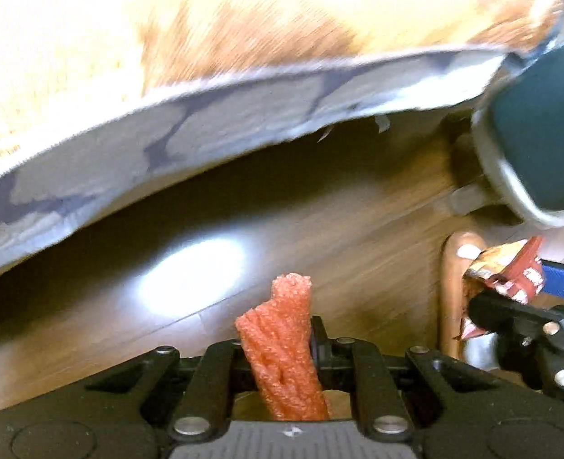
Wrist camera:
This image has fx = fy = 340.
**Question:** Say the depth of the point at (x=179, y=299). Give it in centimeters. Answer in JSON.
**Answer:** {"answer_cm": 46.3}

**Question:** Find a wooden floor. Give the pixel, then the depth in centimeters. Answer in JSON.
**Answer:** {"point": [341, 232], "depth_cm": 52.6}

